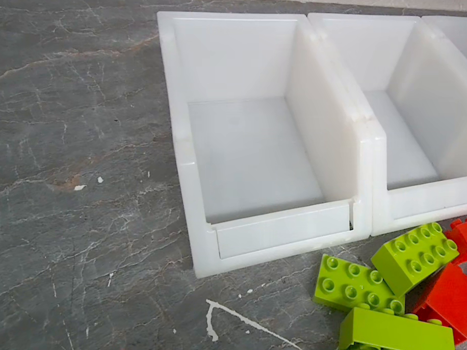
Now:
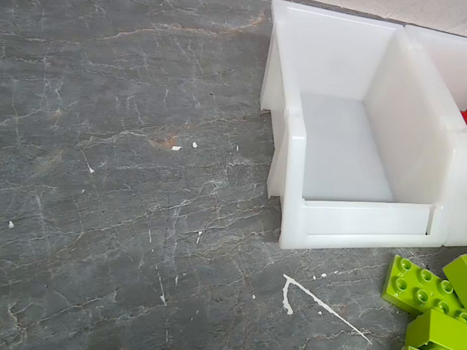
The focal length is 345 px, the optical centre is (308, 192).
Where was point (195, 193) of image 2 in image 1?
[103, 233]
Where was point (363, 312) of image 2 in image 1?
[293, 320]
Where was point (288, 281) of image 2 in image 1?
[212, 306]
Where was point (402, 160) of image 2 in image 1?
[321, 155]
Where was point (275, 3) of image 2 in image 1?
[161, 17]
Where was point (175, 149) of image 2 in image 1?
[78, 188]
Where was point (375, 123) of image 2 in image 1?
[296, 118]
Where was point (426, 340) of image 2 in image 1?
[351, 341]
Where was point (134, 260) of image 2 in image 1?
[39, 320]
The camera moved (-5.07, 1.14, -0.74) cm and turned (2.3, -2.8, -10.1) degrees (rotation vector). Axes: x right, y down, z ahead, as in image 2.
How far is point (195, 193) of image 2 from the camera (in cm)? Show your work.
In image 1: (103, 233)
Lens distortion: small
With the camera's turn undone = (103, 233) rotated by (-2.3, 2.8, 10.1) degrees = (119, 211)
Shift in x = 119 - 195 = -76 px
Pixels from centre = 119 - 308 = -189 px
Depth = (focal length * move right - pixels from centre * move ahead) / shift = (345 * (-5.07) - (-189) * (-0.74)) / (-76) = (-1749.15 - 139.86) / (-76) = -1889.01 / (-76) = 24.9 cm
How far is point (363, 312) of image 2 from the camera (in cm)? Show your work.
In image 1: (293, 320)
Lens distortion: small, but non-square pixels can throw off triangulation
Depth ~ 23.5 cm
